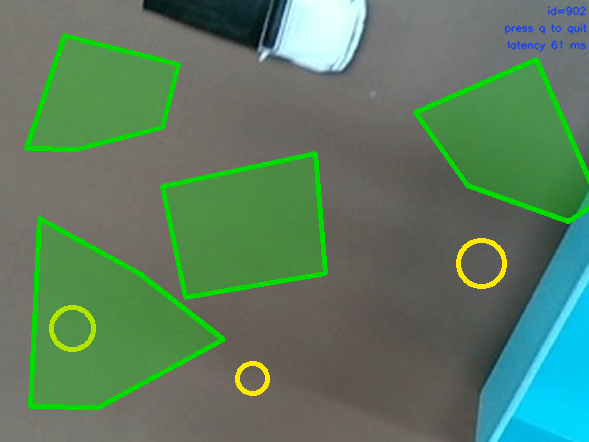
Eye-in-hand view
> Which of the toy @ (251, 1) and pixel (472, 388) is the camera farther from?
pixel (472, 388)
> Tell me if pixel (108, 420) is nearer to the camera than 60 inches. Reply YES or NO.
YES
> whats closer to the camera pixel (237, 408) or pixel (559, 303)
pixel (559, 303)
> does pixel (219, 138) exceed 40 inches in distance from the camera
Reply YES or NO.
NO
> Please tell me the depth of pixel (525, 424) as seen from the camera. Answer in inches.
21.4
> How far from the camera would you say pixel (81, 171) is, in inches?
21.7
